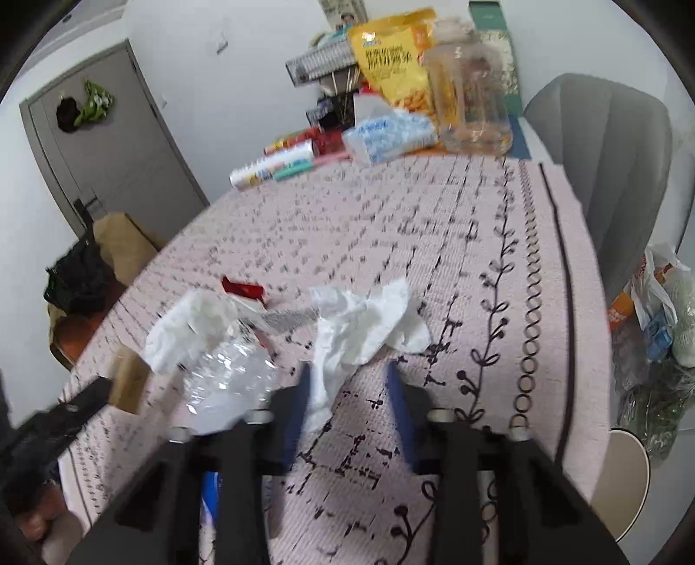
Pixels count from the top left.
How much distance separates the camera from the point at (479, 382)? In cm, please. 12.8 cm
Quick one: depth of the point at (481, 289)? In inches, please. 6.7 in
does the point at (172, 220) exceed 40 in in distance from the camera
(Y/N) Y
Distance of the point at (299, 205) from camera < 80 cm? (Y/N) Y
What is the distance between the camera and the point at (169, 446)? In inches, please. 2.3 in
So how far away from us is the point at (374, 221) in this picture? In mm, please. 266 mm
